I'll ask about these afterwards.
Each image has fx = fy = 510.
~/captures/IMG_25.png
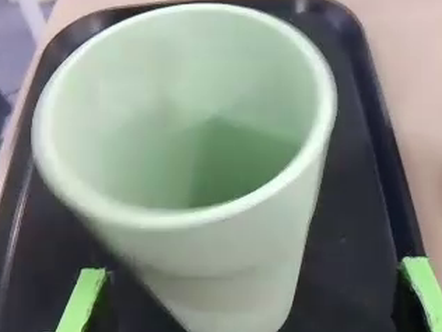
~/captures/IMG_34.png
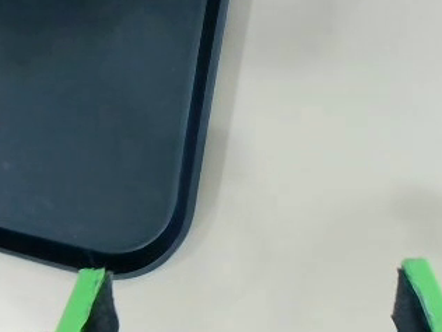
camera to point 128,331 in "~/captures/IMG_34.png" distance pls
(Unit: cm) Its depth is about 34.6 cm.
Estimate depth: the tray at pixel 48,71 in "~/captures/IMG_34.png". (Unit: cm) Looks like 31.0 cm.
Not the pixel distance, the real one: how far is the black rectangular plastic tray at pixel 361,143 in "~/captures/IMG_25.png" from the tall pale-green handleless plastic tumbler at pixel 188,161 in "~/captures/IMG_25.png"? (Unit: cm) Just about 16.2 cm.
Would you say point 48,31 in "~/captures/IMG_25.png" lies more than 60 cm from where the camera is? No
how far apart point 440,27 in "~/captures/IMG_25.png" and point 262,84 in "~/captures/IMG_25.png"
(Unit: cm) They're about 29.3 cm apart.
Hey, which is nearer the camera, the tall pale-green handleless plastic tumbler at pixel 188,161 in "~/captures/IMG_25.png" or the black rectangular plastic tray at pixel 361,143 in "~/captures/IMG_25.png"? The tall pale-green handleless plastic tumbler is closest.
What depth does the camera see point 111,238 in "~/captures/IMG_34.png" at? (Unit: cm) Estimated at 32.8 cm.
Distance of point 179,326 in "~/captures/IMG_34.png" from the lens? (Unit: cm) 34.0 cm from the camera.
